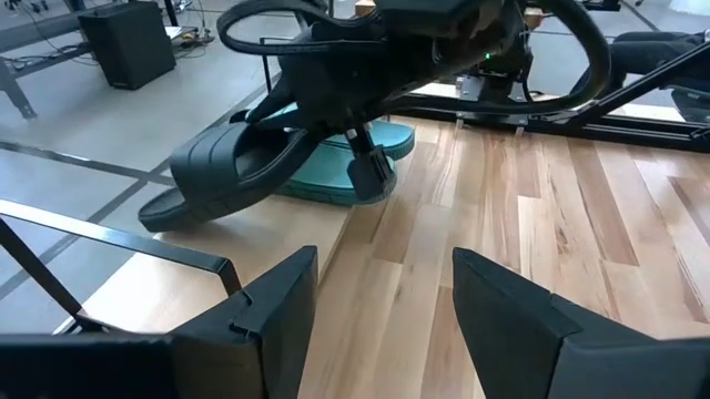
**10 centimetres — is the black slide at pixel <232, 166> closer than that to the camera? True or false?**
false

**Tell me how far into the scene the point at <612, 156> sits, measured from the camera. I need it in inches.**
24.6 inches

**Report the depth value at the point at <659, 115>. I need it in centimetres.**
71.1 centimetres

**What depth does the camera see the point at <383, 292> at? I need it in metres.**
0.410 metres

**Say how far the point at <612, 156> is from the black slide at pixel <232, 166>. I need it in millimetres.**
636 millimetres

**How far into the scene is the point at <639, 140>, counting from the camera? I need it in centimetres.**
64.7 centimetres

